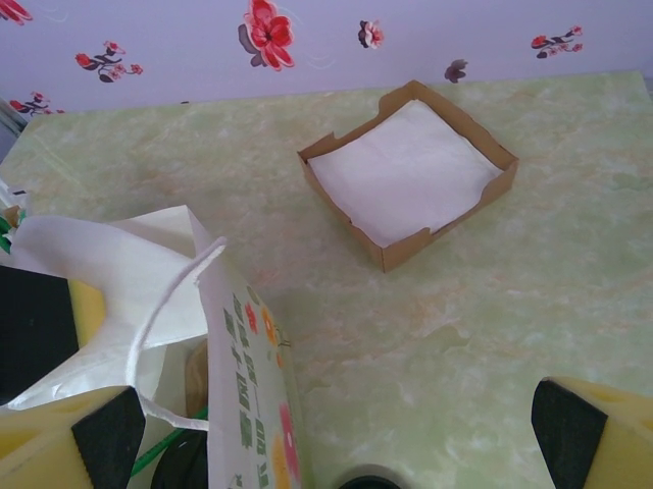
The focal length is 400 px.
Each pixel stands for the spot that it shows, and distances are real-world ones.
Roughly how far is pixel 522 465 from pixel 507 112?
46.6cm

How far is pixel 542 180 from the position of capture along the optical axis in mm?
518

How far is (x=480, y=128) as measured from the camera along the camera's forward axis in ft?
1.679

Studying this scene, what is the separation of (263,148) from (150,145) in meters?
0.220

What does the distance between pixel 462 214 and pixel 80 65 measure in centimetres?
70.1

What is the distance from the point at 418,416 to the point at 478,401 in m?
0.062

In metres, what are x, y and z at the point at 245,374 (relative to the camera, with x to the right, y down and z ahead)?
(-0.054, 0.084, 0.256)

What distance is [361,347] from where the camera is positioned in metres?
0.453

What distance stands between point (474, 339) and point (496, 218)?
0.163 m

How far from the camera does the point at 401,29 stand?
573 millimetres

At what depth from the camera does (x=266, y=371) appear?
31.8cm

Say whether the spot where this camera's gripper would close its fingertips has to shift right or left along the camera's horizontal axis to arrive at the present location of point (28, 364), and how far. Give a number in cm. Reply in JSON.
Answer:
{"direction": "left", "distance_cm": 13.3}

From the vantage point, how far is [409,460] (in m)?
0.388

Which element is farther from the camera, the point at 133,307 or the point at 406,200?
the point at 406,200

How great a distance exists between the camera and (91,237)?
0.759 ft

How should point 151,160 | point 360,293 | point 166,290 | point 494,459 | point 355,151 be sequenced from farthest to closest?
point 151,160
point 355,151
point 360,293
point 494,459
point 166,290

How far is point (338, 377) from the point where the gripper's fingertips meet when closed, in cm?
36.6

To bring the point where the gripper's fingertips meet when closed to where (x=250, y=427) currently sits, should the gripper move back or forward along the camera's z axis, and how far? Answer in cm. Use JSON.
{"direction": "forward", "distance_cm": 14.3}

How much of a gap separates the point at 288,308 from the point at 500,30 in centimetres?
48.6

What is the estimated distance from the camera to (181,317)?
230mm

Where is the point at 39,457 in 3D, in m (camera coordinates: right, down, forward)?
(-0.047, 0.035, 0.064)

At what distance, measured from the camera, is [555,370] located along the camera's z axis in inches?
15.90

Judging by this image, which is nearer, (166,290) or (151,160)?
(166,290)

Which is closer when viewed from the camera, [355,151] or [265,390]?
[265,390]

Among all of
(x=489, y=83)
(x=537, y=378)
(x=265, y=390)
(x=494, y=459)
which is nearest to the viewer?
(x=265, y=390)

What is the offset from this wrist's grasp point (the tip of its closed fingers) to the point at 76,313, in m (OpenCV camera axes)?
(-0.125, -0.003, 0.099)

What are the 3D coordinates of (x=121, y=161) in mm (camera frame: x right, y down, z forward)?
(-365, -148, 695)
